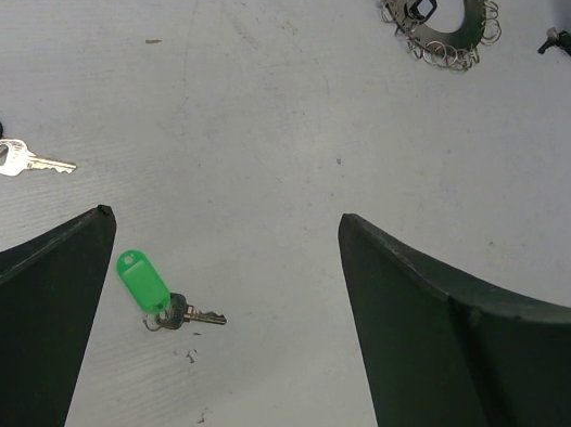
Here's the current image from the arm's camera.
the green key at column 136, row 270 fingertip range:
166 millimetres
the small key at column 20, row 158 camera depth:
284 millimetres
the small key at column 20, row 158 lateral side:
Left
